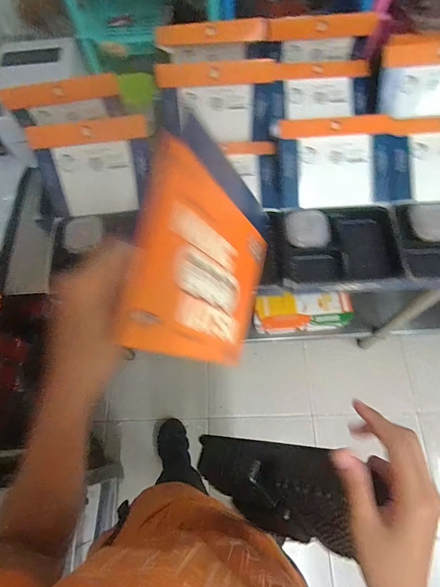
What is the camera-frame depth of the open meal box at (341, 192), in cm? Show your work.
Edges: (343, 117), (344, 282)
True size across the line of sight ≈ 32.1 cm
Apparent size = √((344 - 343)² + (282 - 117)²) = 165 px
Focal length ≈ 340 px
Distance = focal length · true size / apparent size = 340 · 32.1 / 165 = 66.1 cm
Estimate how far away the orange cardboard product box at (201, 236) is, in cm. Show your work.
Edges: (187, 109), (136, 350)
True size across the line of sight ≈ 25.3 cm
Apparent size = √((187 - 136)² + (350 - 109)²) = 246 px
Distance = focal length · true size / apparent size = 340 · 25.3 / 246 = 35.0 cm
